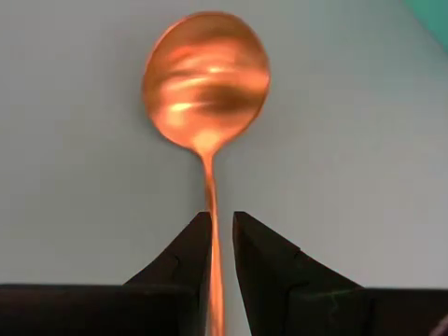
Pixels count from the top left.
[INFO] remaining end effector advance to the gold-copper spoon (centimetres): 3.2
[INFO] TCP lateral offset to the gold-copper spoon (centimetres; use signs: + is right): -0.4
